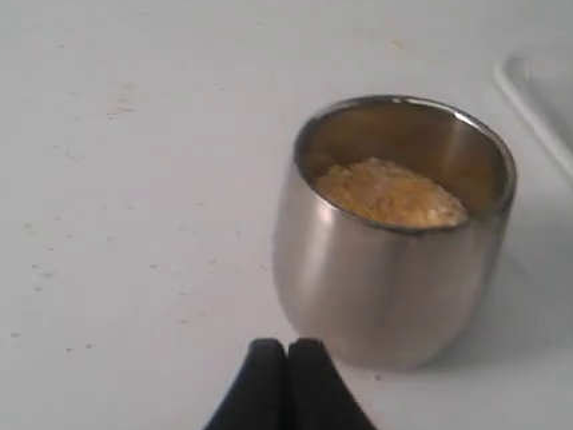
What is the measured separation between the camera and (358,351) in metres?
0.212

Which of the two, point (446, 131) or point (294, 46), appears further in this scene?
point (294, 46)

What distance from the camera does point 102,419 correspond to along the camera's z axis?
0.213m

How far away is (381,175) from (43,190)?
156 millimetres

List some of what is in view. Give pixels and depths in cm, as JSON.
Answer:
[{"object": "grains", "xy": [392, 192], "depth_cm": 22.6}, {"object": "cup", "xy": [392, 269], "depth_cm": 18.8}]

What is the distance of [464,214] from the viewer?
22.4cm

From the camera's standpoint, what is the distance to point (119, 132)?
12.96 inches

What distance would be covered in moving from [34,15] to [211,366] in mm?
290

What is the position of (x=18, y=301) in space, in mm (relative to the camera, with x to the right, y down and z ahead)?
(-101, 32, 248)

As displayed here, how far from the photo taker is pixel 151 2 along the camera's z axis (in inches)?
17.25

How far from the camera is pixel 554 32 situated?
42.7 centimetres

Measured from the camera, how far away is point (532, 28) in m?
0.431

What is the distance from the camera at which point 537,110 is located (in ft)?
1.142

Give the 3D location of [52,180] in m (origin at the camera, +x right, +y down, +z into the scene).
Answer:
(-0.107, -0.016, 0.300)

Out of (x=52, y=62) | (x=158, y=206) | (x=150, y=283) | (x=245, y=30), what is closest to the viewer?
(x=150, y=283)

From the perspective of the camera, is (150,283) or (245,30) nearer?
(150,283)

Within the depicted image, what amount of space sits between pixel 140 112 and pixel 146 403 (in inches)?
6.81

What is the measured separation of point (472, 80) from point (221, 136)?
0.153 meters
